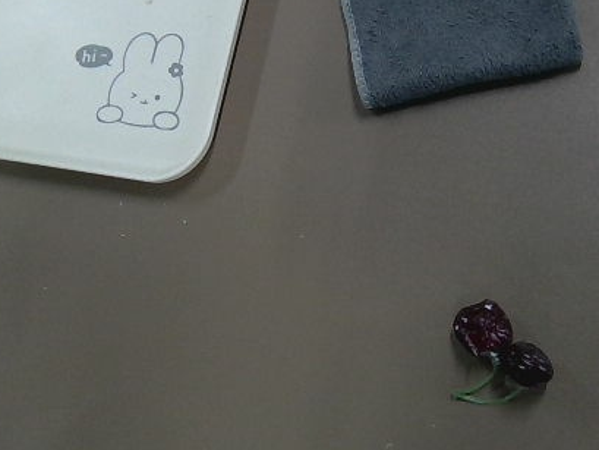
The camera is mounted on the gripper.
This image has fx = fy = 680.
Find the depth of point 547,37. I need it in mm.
349 millimetres
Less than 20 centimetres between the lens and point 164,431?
nope
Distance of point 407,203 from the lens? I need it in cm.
36.7 centimetres
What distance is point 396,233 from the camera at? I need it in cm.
36.6 centimetres
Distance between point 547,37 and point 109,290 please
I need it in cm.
28.9 centimetres
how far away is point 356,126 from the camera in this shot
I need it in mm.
387 millimetres
